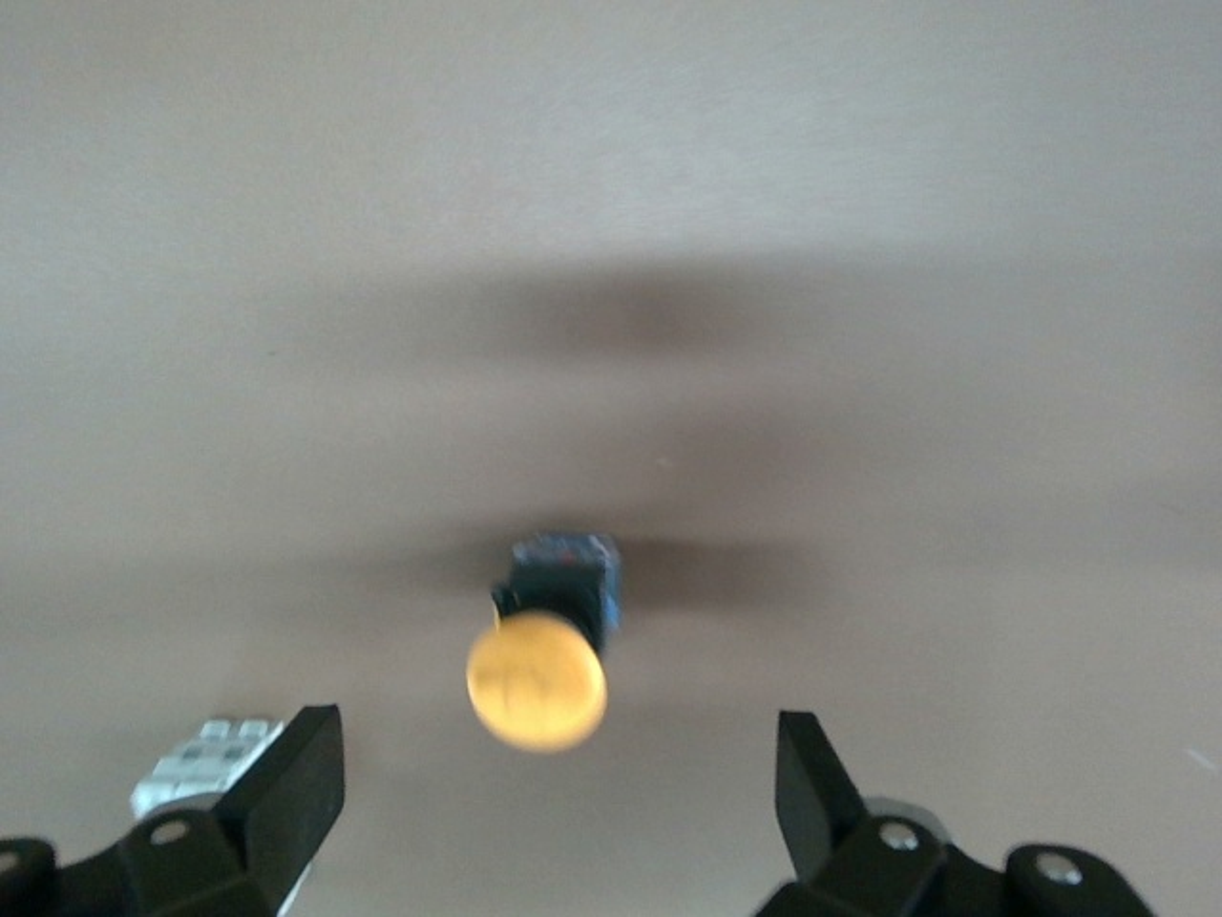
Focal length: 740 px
6 cm: is the yellow cap seen at <537, 682> wider than that? (yes/no)
no
Tell me the distance from the viewpoint to the yellow cap seen at <537, 682>.
20.1 cm
